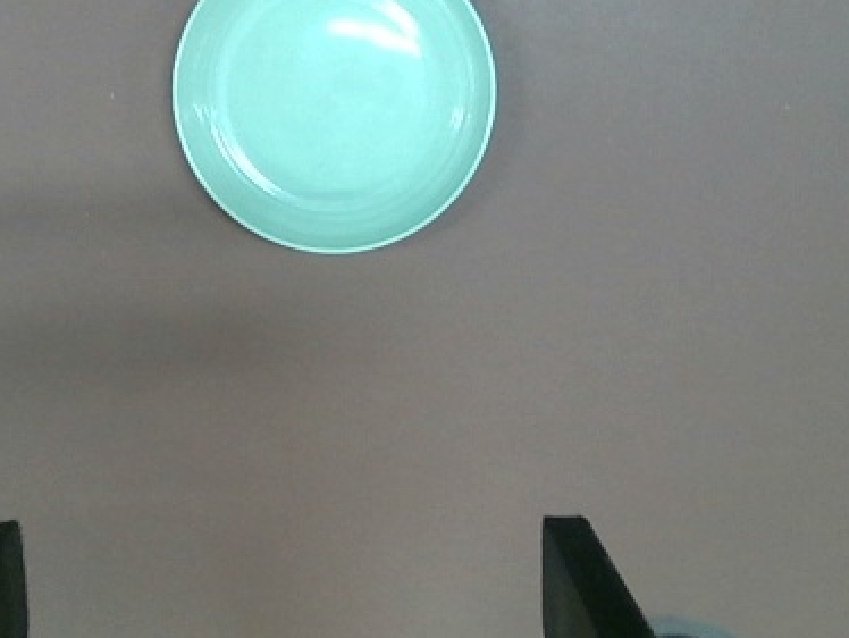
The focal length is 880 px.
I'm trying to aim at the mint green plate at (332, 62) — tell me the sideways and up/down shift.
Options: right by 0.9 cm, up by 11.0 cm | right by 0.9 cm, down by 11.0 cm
right by 0.9 cm, up by 11.0 cm
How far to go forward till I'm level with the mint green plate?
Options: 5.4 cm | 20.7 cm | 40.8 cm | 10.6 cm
40.8 cm
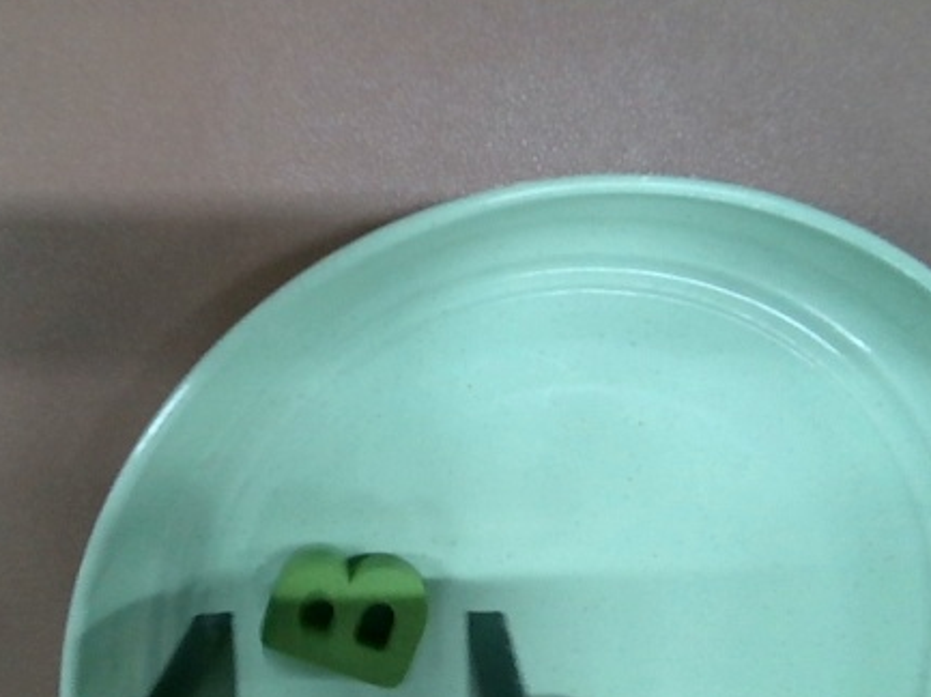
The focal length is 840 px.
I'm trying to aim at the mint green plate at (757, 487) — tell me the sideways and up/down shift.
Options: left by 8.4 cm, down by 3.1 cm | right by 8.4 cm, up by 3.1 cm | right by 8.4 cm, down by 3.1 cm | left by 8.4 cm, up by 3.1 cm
right by 8.4 cm, up by 3.1 cm
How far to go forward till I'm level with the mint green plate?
1.0 cm
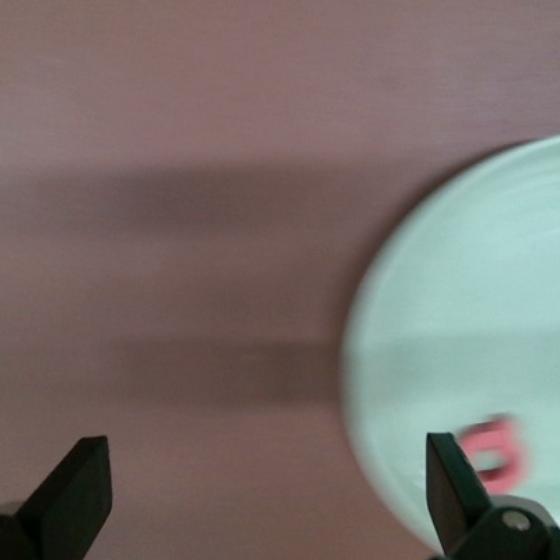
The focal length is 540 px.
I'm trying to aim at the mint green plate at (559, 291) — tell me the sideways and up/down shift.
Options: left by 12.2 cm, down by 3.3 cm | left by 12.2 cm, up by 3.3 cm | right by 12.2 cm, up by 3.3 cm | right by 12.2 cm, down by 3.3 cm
right by 12.2 cm, up by 3.3 cm
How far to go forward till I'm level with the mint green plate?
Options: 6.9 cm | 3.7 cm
6.9 cm
